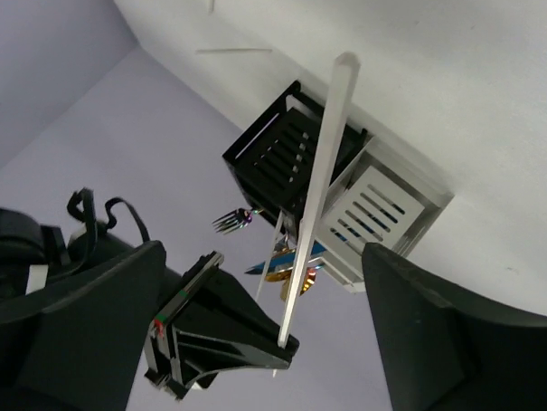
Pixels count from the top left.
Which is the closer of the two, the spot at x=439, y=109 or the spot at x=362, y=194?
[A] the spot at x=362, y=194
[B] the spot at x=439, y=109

B

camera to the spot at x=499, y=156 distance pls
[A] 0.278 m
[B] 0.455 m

A

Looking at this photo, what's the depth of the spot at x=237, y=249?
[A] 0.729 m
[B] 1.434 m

A

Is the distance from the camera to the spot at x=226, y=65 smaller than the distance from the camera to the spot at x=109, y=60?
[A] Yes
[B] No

A

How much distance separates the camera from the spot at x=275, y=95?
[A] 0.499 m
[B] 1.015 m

A

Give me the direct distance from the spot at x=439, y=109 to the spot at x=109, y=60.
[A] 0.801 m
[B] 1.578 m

A

